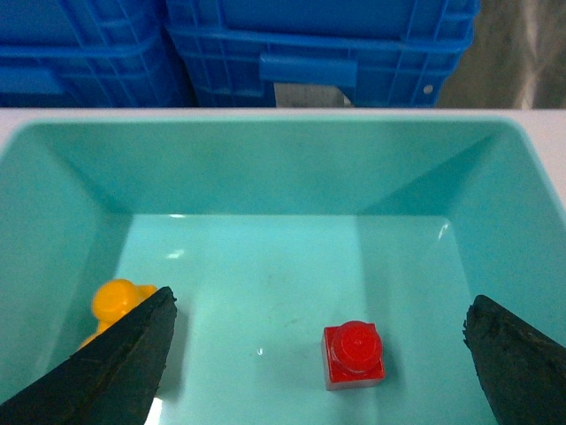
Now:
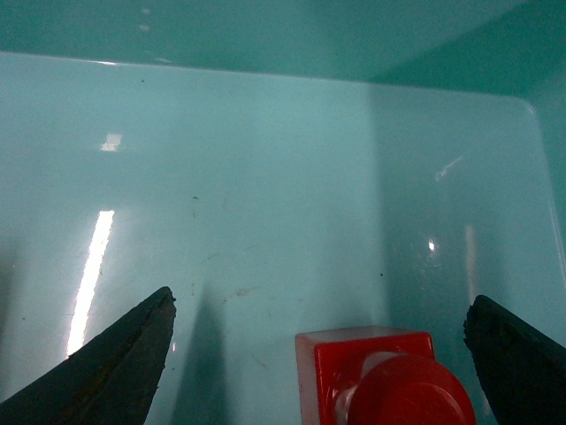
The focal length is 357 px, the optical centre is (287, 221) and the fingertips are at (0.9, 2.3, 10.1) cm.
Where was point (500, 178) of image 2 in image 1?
[431, 259]
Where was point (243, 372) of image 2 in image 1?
[295, 360]
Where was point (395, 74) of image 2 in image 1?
[369, 210]
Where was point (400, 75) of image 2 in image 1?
[372, 210]
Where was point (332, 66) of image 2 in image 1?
[333, 210]
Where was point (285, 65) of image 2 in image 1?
[302, 209]
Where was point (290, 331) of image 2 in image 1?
[318, 340]
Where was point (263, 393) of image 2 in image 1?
[305, 370]
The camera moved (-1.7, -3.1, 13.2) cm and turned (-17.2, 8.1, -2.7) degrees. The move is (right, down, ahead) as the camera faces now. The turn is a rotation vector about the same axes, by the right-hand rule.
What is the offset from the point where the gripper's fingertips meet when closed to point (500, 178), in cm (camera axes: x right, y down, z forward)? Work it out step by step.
Match in image 1: (431, 259)
Lens distortion: small
Without the rotation = (431, 259) rotated by (17.2, -8.1, 2.7) degrees = (377, 157)
Parallax in x = 377 - 500 = -123 px
Pixels from centre = 377 - 287 = 90 px
Depth = (focal length · move right - pixels from centre · move ahead) / parallax = (357 · (-1.7) - 90 · 13.2) / (-123) = (-606.9 - 1188) / (-123) = -1794.9 / (-123) = 14.6 cm
Right of the camera = (x - centre x) · depth / focal length = (500 - 287) · 14.6 / 357 = 8.7 cm
Down from the camera = (y - centre y) · depth / focal length = (178 - 221) · 14.6 / 357 = -1.8 cm
Offset = (right, down, depth) - fingertips = (8.7, -1.8, 14.6) - (0.9, 2.3, 10.1) = (7.8, -4.1, 4.5) cm
Would closing now pinch that exact spot? no
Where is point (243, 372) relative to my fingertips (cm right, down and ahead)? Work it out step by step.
Match in image 1: (295, 360)
Lens distortion: small
Without the rotation = (295, 360) rotated by (17.2, -8.1, 2.7) degrees = (241, 246)
Parallax in y = 246 - 372 = -126 px
Pixels from centre = 246 - 221 = 25 px
Depth = (focal length · move down - pixels from centre · move ahead) / parallax = (357 · (-3.1) - 25 · 13.2) / (-126) = (-1106.7 - 330) / (-126) = -1436.7 / (-126) = 11.4 cm
Right of the camera = (x - centre x) · depth / focal length = (243 - 287) · 11.4 / 357 = -1.4 cm
Down from the camera = (y - centre y) · depth / focal length = (372 - 221) · 11.4 / 357 = 4.8 cm
Offset = (right, down, depth) - fingertips = (-1.4, 4.8, 11.4) - (0.9, 2.3, 10.1) = (-2.3, 2.5, 1.3) cm
Would closing now pinch that exact spot? no
